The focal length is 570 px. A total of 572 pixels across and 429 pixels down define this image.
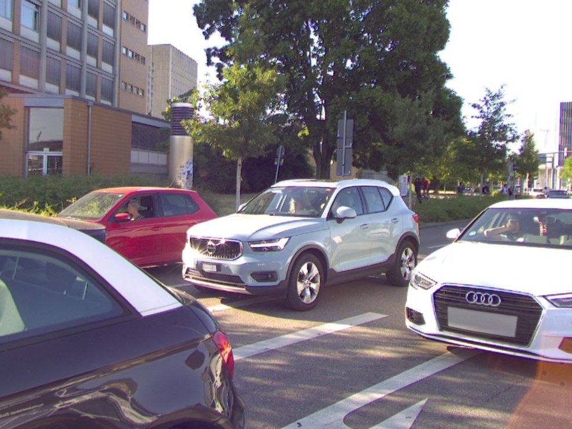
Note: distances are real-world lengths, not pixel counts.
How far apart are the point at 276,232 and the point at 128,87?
59833mm

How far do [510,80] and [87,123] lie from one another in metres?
23.5

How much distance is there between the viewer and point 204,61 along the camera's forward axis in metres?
14.7

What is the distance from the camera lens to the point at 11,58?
128 feet

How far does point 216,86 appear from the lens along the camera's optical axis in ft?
50.3

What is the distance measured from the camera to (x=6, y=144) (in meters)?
25.8

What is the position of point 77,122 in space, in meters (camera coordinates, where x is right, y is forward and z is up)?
(-9.98, 26.19, 4.21)

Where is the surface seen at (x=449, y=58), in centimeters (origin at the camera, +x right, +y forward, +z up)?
(949, 3577, 892)

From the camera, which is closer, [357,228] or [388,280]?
[357,228]

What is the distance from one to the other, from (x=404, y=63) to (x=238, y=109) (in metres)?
23.3

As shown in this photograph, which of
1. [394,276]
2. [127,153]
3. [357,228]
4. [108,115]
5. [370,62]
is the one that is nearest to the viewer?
[357,228]

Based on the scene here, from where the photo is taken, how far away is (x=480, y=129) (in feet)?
112

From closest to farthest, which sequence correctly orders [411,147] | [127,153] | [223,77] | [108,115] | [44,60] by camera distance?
[223,77], [411,147], [108,115], [127,153], [44,60]

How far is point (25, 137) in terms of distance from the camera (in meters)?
26.0

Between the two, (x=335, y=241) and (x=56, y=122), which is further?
(x=56, y=122)

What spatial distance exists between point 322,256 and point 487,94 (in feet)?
100

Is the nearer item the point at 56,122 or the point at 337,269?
the point at 337,269

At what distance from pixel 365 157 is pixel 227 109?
1390 inches

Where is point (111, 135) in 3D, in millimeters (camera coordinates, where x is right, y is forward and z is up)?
(-9321, 29490, 4054)

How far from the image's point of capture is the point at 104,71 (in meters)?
53.8

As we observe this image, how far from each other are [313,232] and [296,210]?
0.67m

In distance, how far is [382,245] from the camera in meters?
8.83

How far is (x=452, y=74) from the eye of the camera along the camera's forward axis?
3633cm
